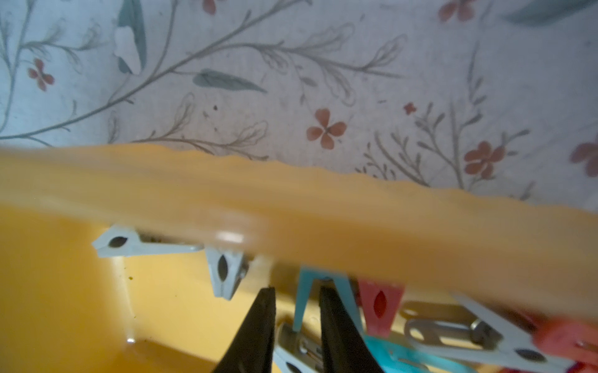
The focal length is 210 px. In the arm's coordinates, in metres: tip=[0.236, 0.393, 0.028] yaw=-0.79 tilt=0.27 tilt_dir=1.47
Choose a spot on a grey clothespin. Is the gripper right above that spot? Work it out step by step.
Grey clothespin: at (121, 241)
Where the gripper would land: (298, 299)
Offset right in the picture ≈ -0.083 m
Offset up in the picture ≈ 0.023 m
Picture right, in the arm's axes = (cos(yaw), sin(yaw)) = (cos(-0.79), sin(-0.79)) = (0.704, -0.710)
Picture up, in the arm's axes = (-sin(yaw), cos(yaw)) = (0.710, 0.704)
Move = offset right · picture right + offset up · picture up = -0.083 · (0.704, -0.710) + 0.023 · (0.710, 0.704) = (-0.042, 0.075) m
Target = tip + move = (0.236, 0.393) + (-0.042, 0.075) = (0.194, 0.468) m
Distance to move = √((-0.042)² + 0.075²) = 0.086 m
Lined up (within 0.02 m)? 0.086 ≥ 0.02, so no
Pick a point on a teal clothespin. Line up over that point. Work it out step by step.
Teal clothespin: at (343, 288)
Where the gripper would land: (298, 299)
Offset right in the picture ≈ 0.020 m
Offset up in the picture ≈ 0.011 m
Picture right, in the arm's axes = (cos(yaw), sin(yaw)) = (cos(-0.79), sin(-0.79)) = (0.704, -0.710)
Picture up, in the arm's axes = (-sin(yaw), cos(yaw)) = (0.710, 0.704)
Move = offset right · picture right + offset up · picture up = 0.020 · (0.704, -0.710) + 0.011 · (0.710, 0.704) = (0.022, -0.006) m
Target = tip + move = (0.236, 0.393) + (0.022, -0.006) = (0.258, 0.387) m
Distance to move = √(0.022² + (-0.006)²) = 0.023 m
Lined up to begin with (within 0.02 m)? 0.023 ≥ 0.02, so no
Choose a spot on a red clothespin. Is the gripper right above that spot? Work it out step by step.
Red clothespin: at (381, 296)
Where the gripper would land: (298, 299)
Offset right in the picture ≈ 0.035 m
Offset up in the picture ≈ 0.008 m
Picture right, in the arm's axes = (cos(yaw), sin(yaw)) = (cos(-0.79), sin(-0.79)) = (0.704, -0.710)
Picture up, in the arm's axes = (-sin(yaw), cos(yaw)) = (0.710, 0.704)
Move = offset right · picture right + offset up · picture up = 0.035 · (0.704, -0.710) + 0.008 · (0.710, 0.704) = (0.030, -0.019) m
Target = tip + move = (0.236, 0.393) + (0.030, -0.019) = (0.266, 0.374) m
Distance to move = √(0.030² + (-0.019)²) = 0.036 m
Lined up (within 0.02 m)? 0.036 ≥ 0.02, so no
